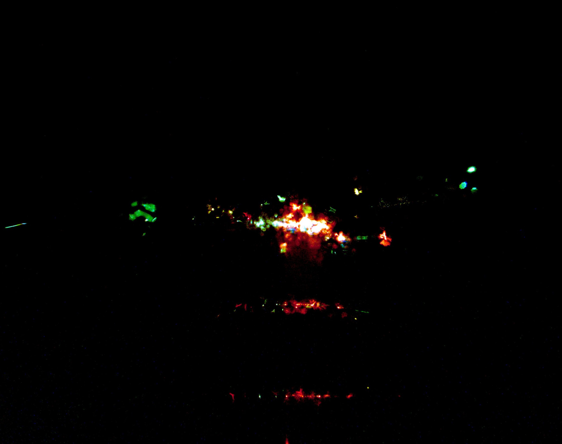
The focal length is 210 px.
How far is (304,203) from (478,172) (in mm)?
60676

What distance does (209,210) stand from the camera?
218ft

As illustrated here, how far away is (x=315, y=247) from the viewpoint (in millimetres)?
11772

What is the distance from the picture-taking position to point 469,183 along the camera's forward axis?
1341 centimetres

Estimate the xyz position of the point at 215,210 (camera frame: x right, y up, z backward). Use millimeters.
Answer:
(-23600, 3297, -71551)

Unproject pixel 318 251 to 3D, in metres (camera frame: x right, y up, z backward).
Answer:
(1.67, -1.53, -10.52)

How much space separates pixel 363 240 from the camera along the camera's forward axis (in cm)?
677

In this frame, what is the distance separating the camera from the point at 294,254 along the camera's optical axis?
371 inches

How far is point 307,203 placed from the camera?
7320cm

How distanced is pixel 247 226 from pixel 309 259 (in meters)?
35.5

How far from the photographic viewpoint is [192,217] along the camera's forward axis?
170 feet

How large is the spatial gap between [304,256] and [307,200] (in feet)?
214

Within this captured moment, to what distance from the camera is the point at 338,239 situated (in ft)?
22.6

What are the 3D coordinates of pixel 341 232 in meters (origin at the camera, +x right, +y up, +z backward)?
(1.85, -0.39, -6.85)

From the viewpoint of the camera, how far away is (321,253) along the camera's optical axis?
9.91m
